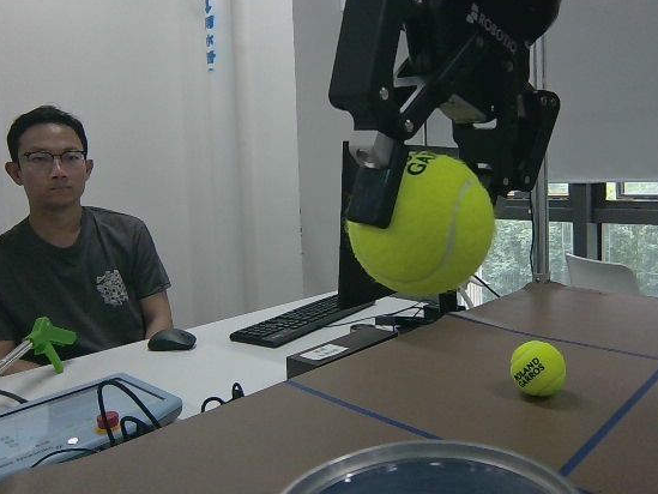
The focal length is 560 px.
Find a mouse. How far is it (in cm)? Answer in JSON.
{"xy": [171, 338], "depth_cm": 125.3}
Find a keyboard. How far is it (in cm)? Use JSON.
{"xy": [287, 326], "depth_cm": 134.2}
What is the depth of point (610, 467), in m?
0.538
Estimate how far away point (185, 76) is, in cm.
264.0
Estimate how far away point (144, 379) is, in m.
1.066
